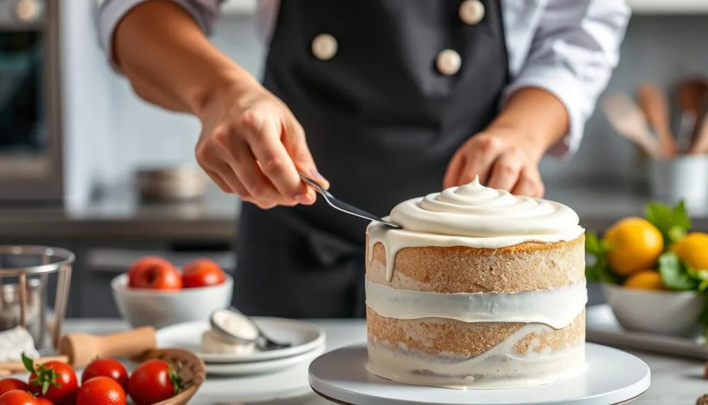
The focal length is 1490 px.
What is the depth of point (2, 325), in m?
1.391
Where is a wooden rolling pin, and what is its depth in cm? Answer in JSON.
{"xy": [107, 345], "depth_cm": 135.6}
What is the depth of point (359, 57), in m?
1.660
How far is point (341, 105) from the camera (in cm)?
167.5
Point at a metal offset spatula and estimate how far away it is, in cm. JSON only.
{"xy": [343, 204], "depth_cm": 125.0}
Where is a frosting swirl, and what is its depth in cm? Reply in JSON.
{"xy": [483, 214], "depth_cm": 116.6}
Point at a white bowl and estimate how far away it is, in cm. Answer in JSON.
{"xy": [169, 302], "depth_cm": 151.5}
